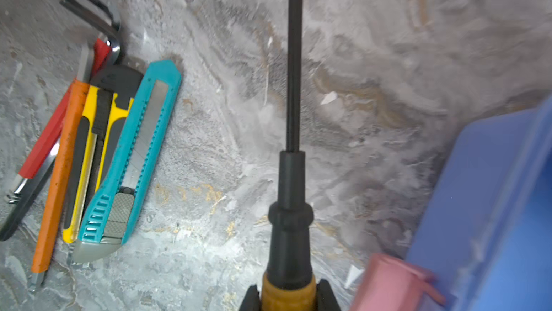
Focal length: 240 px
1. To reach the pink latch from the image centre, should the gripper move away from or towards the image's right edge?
towards
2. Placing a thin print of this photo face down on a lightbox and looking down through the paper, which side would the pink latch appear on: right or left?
left
